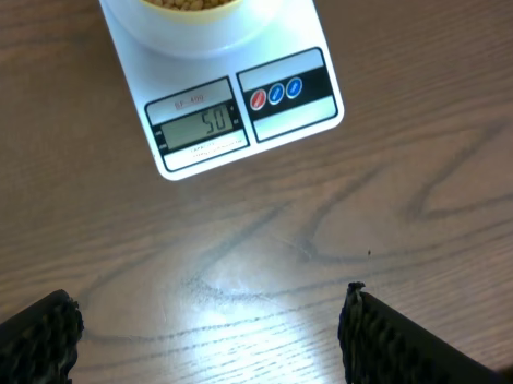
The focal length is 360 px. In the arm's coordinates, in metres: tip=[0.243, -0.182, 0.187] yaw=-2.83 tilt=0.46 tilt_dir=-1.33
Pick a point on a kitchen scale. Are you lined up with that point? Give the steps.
Kitchen scale: pixel (297, 35)
Where the gripper would land: (201, 229)
Offset right in the picture ≈ 0.071 m
Offset up in the picture ≈ 0.148 m
Picture right, in the arm's axes = (cos(yaw), sin(yaw)) = (cos(-2.83), sin(-2.83)) = (-0.952, -0.307)
Picture up, in the arm's axes = (-sin(yaw), cos(yaw)) = (0.307, -0.952)
Move = offset right · picture right + offset up · picture up = 0.071 · (-0.952, -0.307) + 0.148 · (0.307, -0.952) = (-0.022, -0.163) m
New position = tip + move = (0.243, -0.182) + (-0.022, -0.163) = (0.221, -0.345) m
Distance to move = √((-0.022)² + (-0.163)²) = 0.164 m
Lined up (within 0.02 m)? 0.164 ≥ 0.02, so no
